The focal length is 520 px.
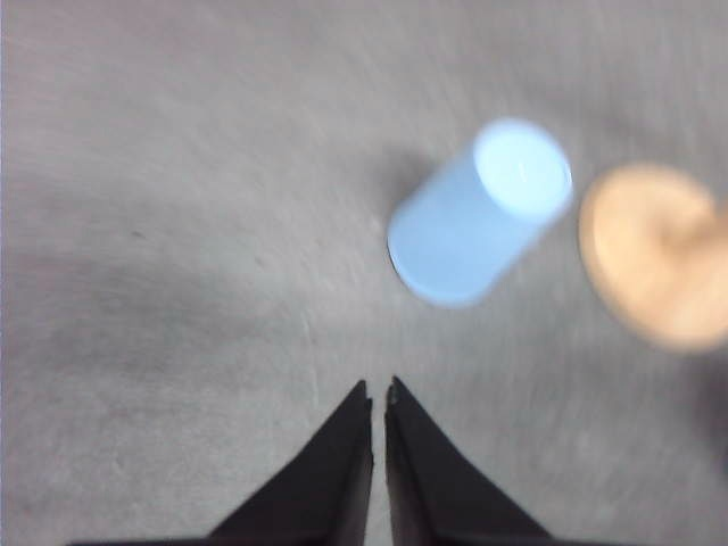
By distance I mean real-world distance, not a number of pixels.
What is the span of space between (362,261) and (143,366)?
5.88 inches

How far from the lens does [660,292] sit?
397 mm

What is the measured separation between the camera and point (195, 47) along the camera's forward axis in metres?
0.383

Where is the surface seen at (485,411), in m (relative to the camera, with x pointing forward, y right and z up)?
(0.339, 0.070, -0.091)

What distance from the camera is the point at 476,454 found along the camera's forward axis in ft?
1.072

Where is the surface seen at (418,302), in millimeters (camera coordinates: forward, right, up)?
(356, 27, -21)

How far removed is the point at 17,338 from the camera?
11.06 inches

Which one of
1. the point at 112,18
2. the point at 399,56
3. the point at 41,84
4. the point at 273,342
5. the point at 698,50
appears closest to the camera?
the point at 273,342

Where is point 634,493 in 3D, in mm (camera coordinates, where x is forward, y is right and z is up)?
(345, 170, -147)

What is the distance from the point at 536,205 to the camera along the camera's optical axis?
10.82 inches

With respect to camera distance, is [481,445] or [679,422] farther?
[679,422]

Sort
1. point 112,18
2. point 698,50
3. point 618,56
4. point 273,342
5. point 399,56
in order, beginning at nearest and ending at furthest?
point 273,342 < point 112,18 < point 399,56 < point 618,56 < point 698,50

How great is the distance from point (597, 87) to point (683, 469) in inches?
13.16

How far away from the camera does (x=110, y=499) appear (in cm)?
26.4

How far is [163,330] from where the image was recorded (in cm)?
30.3

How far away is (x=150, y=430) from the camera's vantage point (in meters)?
0.281

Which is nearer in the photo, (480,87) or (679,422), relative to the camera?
(679,422)

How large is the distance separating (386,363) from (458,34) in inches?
12.11

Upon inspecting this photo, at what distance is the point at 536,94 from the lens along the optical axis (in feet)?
1.510

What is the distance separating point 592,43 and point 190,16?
0.370 meters

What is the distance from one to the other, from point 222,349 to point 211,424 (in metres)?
0.043

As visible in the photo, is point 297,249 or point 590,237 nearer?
point 297,249

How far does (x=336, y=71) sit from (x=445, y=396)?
0.862ft
